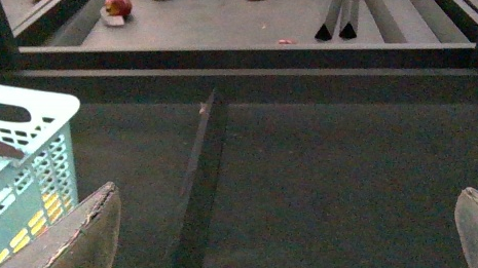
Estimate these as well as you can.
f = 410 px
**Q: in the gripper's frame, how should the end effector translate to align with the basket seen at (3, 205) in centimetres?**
Adjust 27.5 centimetres to the left and 23.6 centimetres down.

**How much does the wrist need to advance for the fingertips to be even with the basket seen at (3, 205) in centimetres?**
24.5 centimetres.

